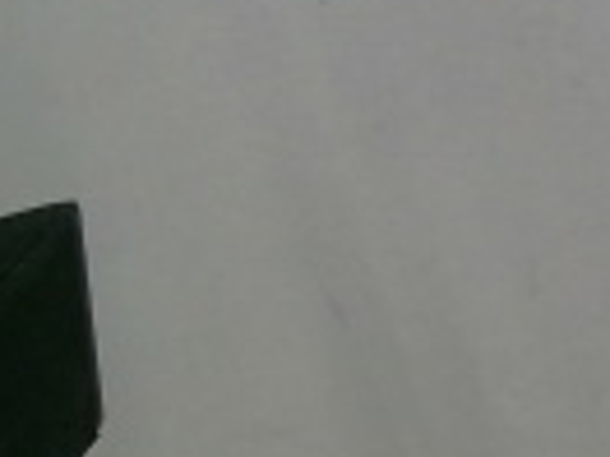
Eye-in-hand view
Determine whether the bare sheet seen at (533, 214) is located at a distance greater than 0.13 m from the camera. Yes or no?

Yes

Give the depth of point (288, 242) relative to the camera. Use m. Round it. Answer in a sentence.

It's 0.27 m away.

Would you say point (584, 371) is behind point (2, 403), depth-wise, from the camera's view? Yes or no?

Yes

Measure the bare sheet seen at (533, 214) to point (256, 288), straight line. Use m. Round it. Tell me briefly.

Just about 0.08 m.

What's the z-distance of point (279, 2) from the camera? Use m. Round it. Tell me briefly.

Roughly 0.29 m.

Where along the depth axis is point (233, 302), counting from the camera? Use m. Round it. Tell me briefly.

Somewhere near 0.27 m.

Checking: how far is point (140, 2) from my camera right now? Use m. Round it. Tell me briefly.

About 0.30 m from the camera.

